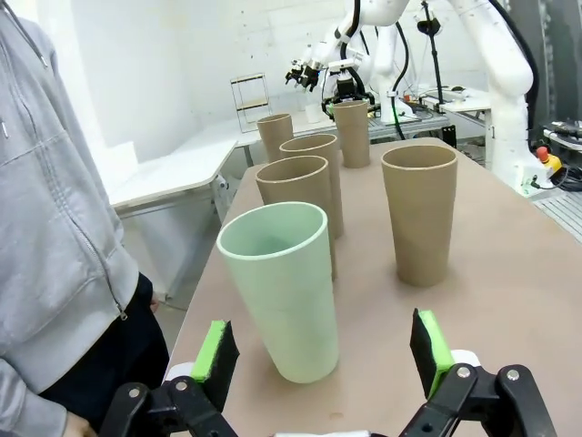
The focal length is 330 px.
Operator: what depth is the spot at pixel (189, 95) at
(1) 10 feet
(2) 6 feet
(3) 17 feet
(4) 29 feet
Robot: 1
Operator: What's the range from the camera to the spot at pixel (358, 195)?
(1) 2 feet
(2) 1 foot
Robot: 1
Operator: Can you tell how much farther the camera is from the spot at pixel (90, 107) than from the spot at pixel (265, 318)?
(1) 4 feet
(2) 15 feet
(3) 2 feet
(4) 8 feet
Robot: 1
Operator: Depth to the spot at pixel (10, 230), please.
Robot: 1 foot.
Operator: Work out how far the spot at pixel (281, 96) is from the camera's viewpoint.
(1) 24 feet
(2) 11 feet
Robot: 2
Operator: What is the direct line distance between the spot at pixel (10, 230) and the spot at pixel (413, 127)?
(1) 9 feet
(2) 6 feet
Robot: 2
Operator: What's the z-distance of the spot at pixel (413, 127) from the camera?
(1) 6 feet
(2) 9 feet
(3) 14 feet
(4) 4 feet
Robot: 1
